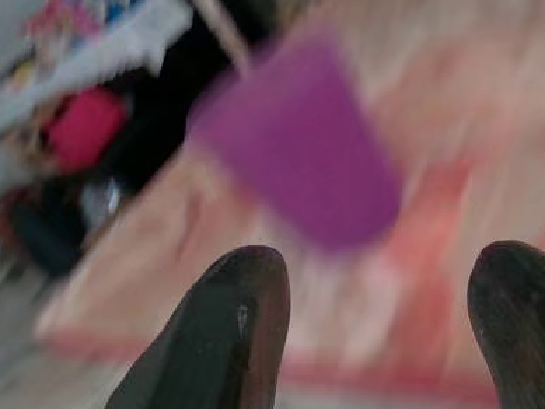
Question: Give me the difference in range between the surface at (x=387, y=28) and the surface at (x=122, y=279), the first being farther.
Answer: 7.7cm

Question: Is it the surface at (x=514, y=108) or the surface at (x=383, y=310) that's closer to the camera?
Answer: the surface at (x=383, y=310)

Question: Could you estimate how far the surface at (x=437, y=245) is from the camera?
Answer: 21.1cm

